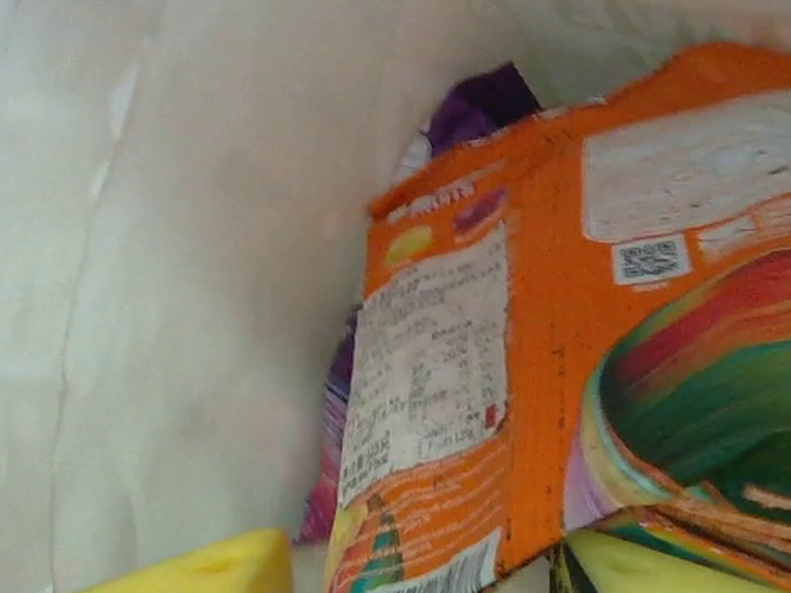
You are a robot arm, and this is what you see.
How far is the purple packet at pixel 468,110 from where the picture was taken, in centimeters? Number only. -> 19.7
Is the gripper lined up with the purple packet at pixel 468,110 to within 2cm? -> no
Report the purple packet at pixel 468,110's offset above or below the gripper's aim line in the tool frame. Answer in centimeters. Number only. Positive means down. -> -4.0
